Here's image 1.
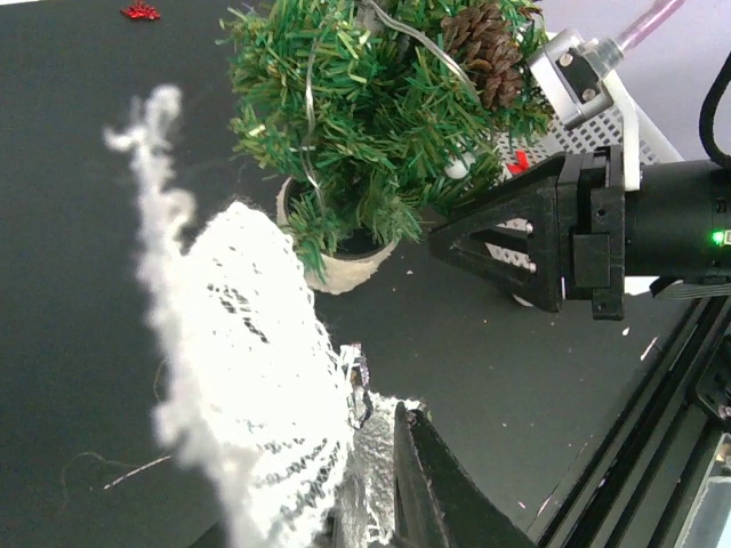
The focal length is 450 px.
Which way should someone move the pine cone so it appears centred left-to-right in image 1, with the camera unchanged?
left

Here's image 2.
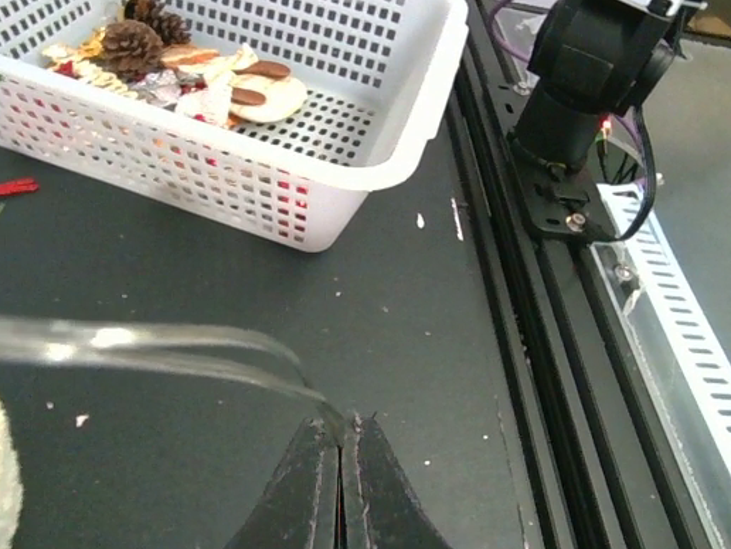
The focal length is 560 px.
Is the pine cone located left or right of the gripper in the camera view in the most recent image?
left

